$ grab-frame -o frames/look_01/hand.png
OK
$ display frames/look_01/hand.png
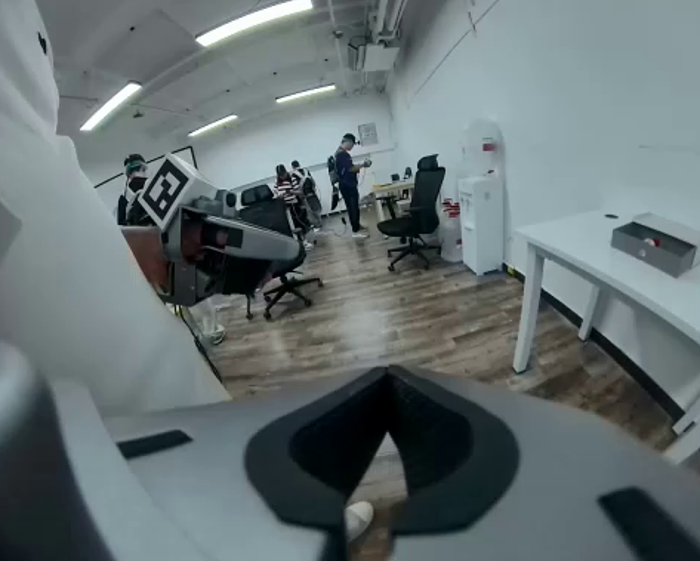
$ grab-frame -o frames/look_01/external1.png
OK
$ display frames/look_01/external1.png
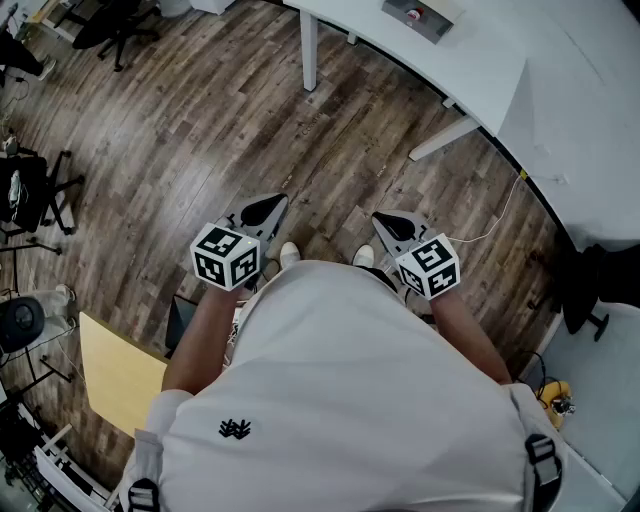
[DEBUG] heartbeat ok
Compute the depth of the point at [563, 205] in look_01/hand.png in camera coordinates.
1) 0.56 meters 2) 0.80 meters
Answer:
2
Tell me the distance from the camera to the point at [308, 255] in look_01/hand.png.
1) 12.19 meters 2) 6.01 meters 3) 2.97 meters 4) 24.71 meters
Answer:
3
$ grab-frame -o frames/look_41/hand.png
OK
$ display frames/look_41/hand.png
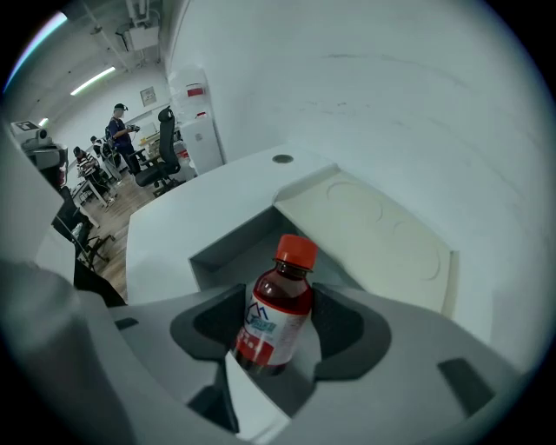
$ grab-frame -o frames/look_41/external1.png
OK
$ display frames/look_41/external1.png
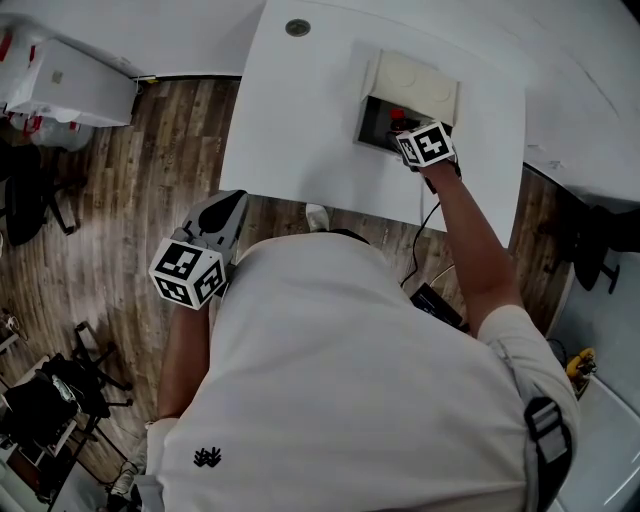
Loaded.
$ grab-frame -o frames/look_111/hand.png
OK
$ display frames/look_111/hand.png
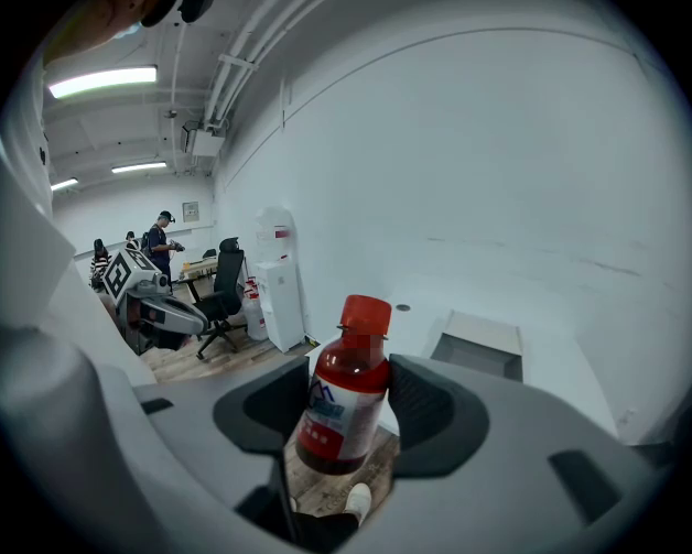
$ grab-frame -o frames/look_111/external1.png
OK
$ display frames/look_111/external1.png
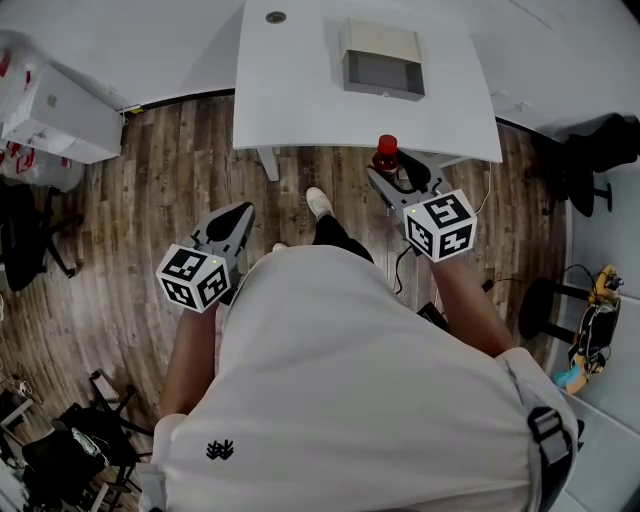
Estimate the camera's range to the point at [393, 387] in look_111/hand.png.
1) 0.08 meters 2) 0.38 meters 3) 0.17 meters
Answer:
1
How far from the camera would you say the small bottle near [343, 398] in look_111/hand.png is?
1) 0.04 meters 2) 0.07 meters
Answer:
2
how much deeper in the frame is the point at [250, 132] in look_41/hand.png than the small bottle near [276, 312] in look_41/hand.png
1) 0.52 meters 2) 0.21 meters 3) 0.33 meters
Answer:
1
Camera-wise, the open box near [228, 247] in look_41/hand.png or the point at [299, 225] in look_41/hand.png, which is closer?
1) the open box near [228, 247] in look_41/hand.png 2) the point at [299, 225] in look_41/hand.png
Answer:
2
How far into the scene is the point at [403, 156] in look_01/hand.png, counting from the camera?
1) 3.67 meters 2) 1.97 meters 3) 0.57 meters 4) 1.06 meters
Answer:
1
